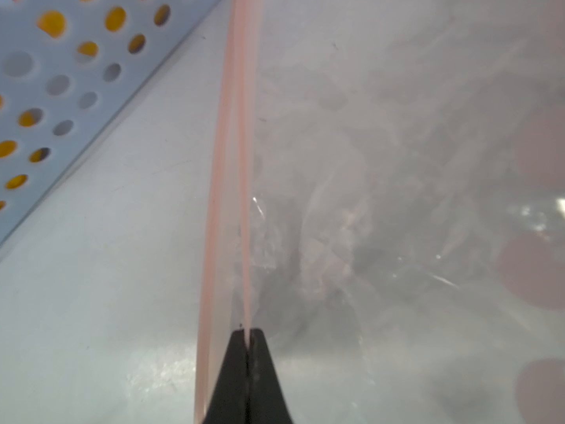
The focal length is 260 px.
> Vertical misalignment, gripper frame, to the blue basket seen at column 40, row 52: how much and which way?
Offset is 8.9cm up.
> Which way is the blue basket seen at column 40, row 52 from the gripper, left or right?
Left, judging by the image.
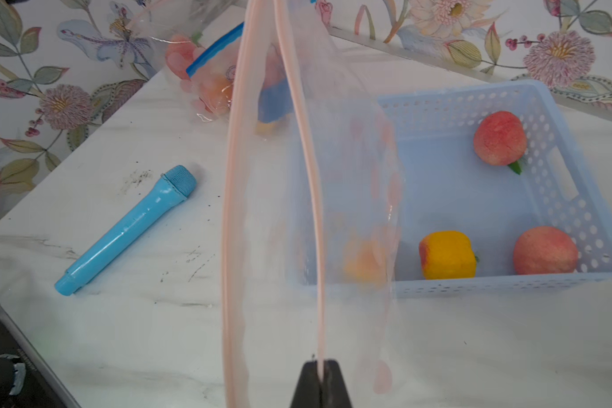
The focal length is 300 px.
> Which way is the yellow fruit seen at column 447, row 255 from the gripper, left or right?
Right, judging by the image.
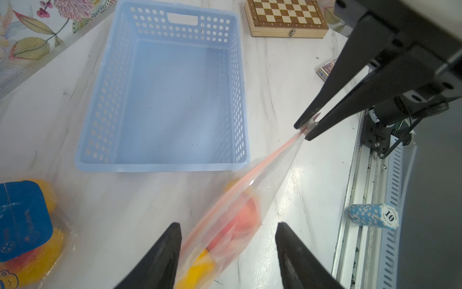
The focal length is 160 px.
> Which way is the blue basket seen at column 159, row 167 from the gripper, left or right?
Left, judging by the image.
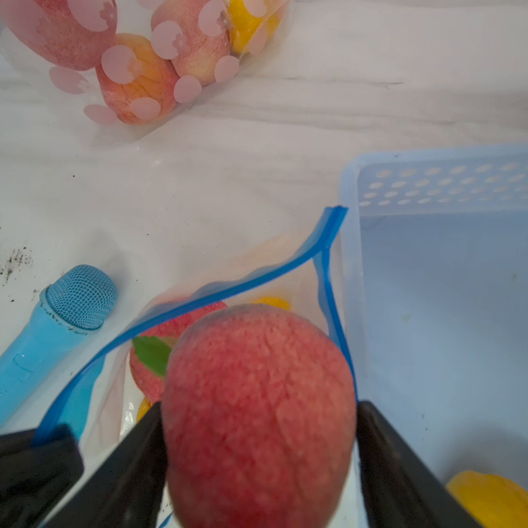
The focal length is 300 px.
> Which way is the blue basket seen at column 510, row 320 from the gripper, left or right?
Right, judging by the image.
